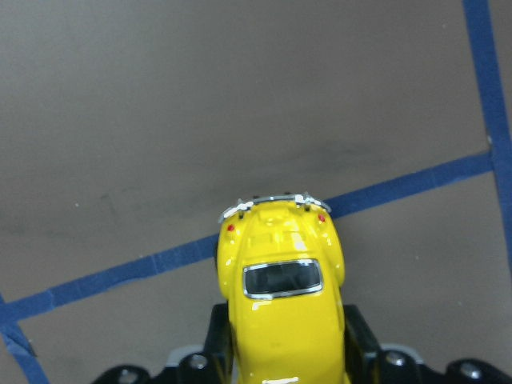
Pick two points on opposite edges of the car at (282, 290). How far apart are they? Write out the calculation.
Physical size ≈ 4.1 cm
Edges: (221, 293), (339, 288)
Size in the image = sqrt((339 - 221)^2 + (293 - 288)^2) = 118 px
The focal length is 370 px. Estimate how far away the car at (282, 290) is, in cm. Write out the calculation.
Depth = focal length * physical size / size in the image = 370 * 4.1 / 118 = 12.9 cm
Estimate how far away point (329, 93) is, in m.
0.155
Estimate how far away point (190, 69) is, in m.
0.151
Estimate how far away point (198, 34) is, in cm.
14.8
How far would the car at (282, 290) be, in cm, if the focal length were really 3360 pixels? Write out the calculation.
Depth = focal length * physical size / size in the image = 3360 * 4.1 / 118 = 116.7 cm
